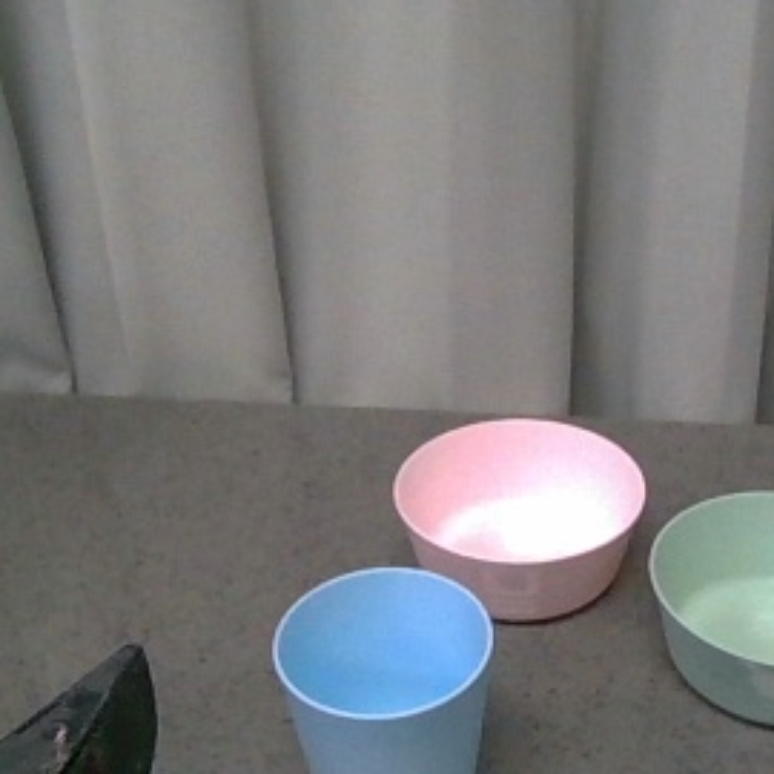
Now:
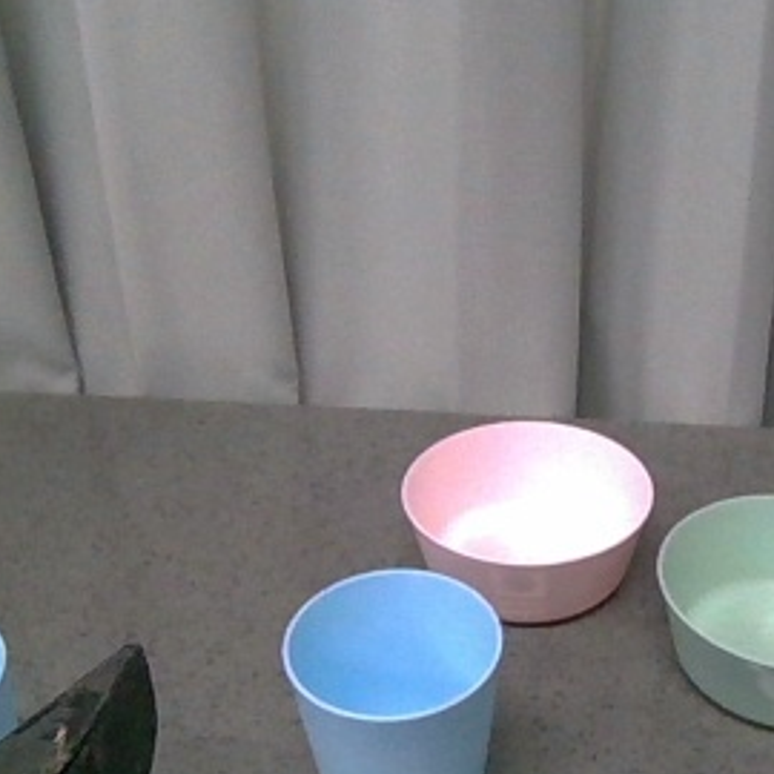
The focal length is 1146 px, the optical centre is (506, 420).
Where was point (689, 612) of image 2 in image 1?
[681, 609]
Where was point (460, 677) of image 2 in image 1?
[450, 675]
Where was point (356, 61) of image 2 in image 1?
[347, 60]
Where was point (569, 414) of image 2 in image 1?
[562, 412]
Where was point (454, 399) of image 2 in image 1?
[447, 398]
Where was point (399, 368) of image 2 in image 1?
[393, 367]
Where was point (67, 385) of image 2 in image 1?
[60, 385]
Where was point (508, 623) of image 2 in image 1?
[500, 621]
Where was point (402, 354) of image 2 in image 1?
[395, 352]
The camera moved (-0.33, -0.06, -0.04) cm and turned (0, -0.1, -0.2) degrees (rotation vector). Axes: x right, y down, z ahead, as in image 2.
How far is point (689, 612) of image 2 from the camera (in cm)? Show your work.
Same point in image 1: (681, 609)
Lens distortion: small
Corrected for the turn = (681, 609) rotated by (0, 0.1, 0.2) degrees = (682, 610)
Shift in x = 682 - 689 = -7 px, too small to triangulate
Depth by eye ≈ 52.8 cm
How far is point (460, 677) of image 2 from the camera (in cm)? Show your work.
Same point in image 1: (450, 675)
Lens distortion: small
Corrected for the turn = (450, 675) rotated by (0, 0.1, 0.2) degrees = (451, 675)
Shift in x = 451 - 460 = -9 px, too small to triangulate
Depth by eye ≈ 44.0 cm
